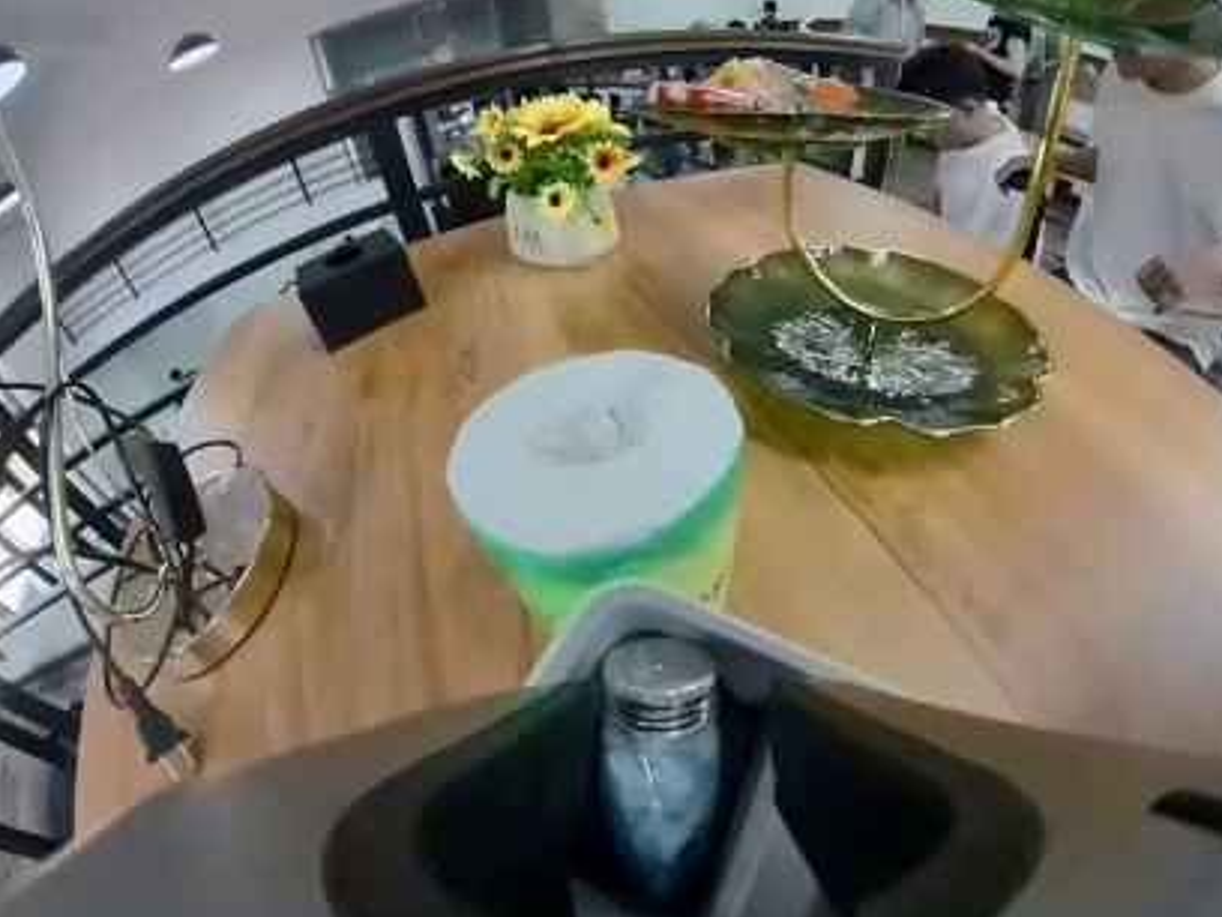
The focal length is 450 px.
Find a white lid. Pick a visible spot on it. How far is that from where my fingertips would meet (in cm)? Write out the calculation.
Where the fingertips would meet: pixel (701, 679), depth ≈ 11.0 cm
White lid: pixel (594, 492), depth ≈ 12.7 cm
Ahead = object depth - fingertip depth = 12.7 - 11.0 = 1.7 cm
Right of the fingertips ≈ -2.9 cm
Down from the fingertips ≈ -4.7 cm
Distance = √(ahead² + right² + down²) = √(1.7² + (-2.9)² + (-4.7)²) = 5.8 cm
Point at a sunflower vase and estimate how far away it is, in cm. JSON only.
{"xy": [549, 187], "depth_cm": 36.8}
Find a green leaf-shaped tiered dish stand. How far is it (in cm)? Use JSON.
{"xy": [876, 340], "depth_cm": 31.9}
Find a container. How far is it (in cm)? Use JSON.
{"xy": [600, 615], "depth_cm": 12.1}
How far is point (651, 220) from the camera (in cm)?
54.5
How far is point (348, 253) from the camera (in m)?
0.40
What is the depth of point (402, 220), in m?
0.79
